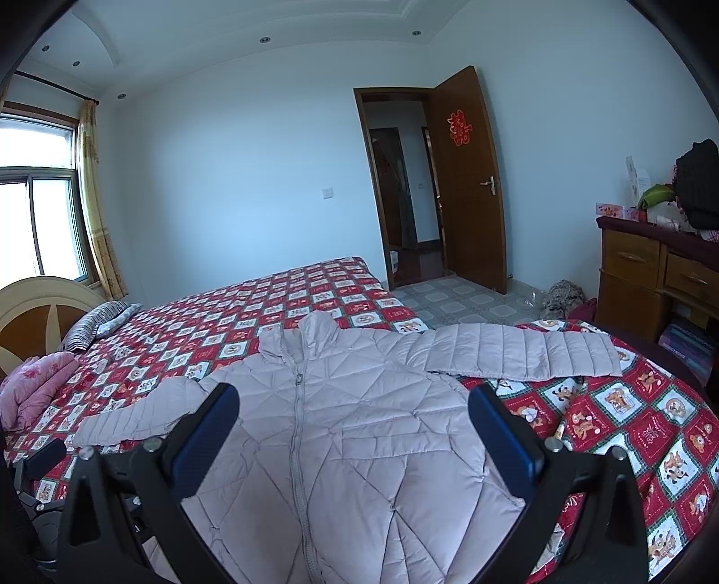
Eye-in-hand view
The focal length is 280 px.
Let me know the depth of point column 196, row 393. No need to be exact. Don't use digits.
forty-eight centimetres
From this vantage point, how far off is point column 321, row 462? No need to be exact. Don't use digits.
twenty-nine centimetres
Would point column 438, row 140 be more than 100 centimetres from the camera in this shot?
yes
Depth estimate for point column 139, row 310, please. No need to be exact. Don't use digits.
one hundred fifty-one centimetres
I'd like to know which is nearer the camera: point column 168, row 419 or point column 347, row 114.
point column 168, row 419
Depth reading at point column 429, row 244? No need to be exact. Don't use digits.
four hundred seventeen centimetres
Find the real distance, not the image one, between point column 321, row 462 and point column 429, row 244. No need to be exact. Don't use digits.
four hundred twenty-four centimetres
